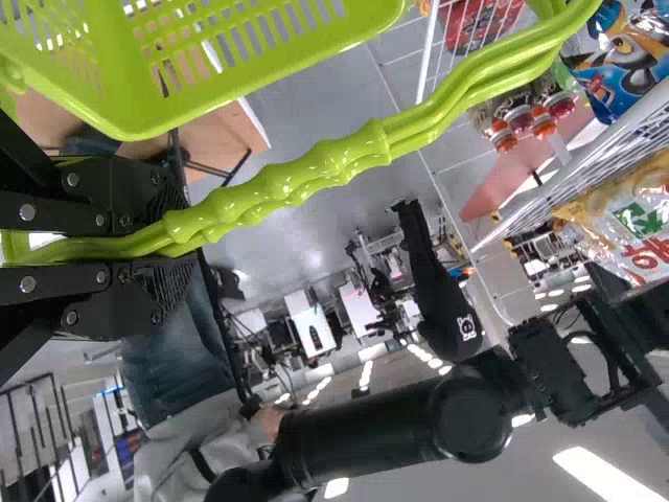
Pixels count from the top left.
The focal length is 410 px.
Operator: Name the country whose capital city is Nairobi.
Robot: Kenya
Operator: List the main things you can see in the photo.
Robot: A lime green basket, black gripper jaws, a black robot arm, wire shelves with packaged snacks and bottles, a seated person and a cluttered workspace.
Operator: Find the depth of the green basket handle at column 335, row 157. Tell me briefly.
Robot: Somewhere near 16.5 centimetres.
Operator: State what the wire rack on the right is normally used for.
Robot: Holding and displaying goods
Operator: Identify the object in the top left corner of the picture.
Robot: It is a lime green plastic basket with slotted sides.
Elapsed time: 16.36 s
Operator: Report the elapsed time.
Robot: 16.36 s
